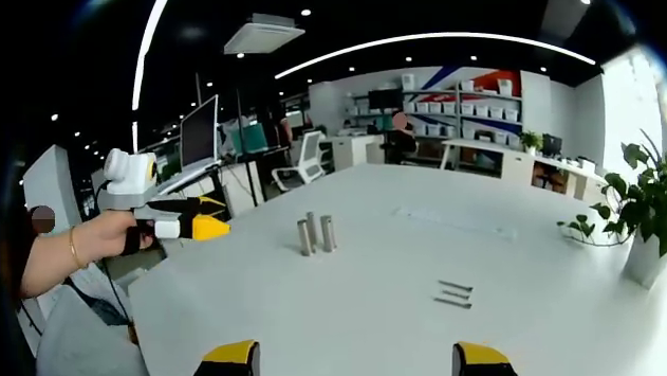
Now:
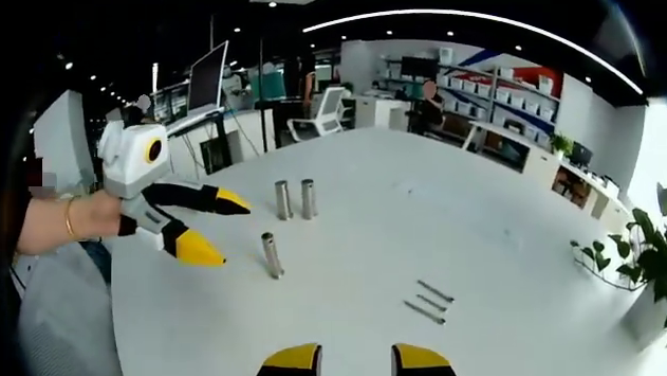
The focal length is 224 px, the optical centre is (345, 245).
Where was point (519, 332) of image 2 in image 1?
[532, 300]
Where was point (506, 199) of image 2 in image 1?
[493, 203]
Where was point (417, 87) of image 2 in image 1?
[386, 119]
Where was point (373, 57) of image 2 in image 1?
[340, 96]
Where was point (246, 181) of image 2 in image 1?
[260, 229]
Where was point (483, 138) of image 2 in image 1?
[458, 154]
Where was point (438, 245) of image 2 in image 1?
[446, 251]
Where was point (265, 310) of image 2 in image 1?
[317, 330]
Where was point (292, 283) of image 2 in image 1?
[334, 303]
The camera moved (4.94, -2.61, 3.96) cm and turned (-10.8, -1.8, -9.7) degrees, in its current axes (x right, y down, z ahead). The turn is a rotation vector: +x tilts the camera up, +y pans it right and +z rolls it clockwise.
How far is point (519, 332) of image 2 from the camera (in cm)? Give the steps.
In image 1: (532, 300)
Lens distortion: too large to triangulate
Depth by eye: about 19.8 cm
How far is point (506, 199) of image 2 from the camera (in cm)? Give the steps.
In image 1: (493, 203)
Lens distortion: too large to triangulate
Depth by eye: about 46.4 cm
